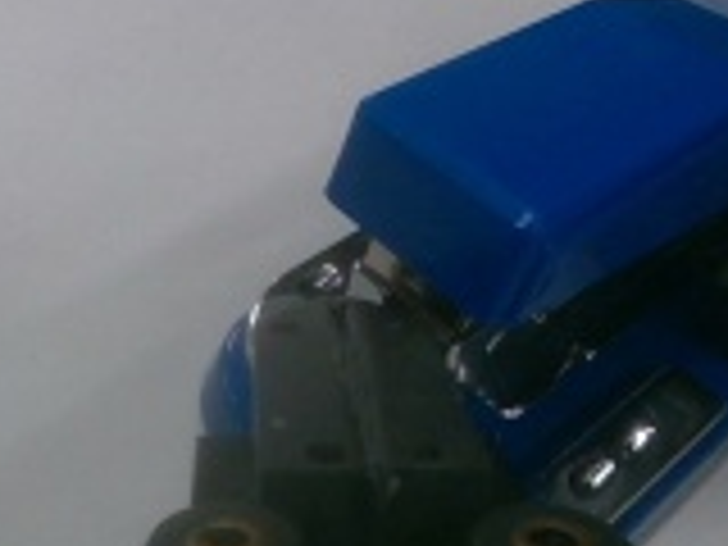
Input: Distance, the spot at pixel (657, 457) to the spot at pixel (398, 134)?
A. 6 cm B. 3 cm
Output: A
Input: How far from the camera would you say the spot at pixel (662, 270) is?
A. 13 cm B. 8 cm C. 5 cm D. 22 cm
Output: A
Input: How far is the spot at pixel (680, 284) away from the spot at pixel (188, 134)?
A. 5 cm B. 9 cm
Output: B
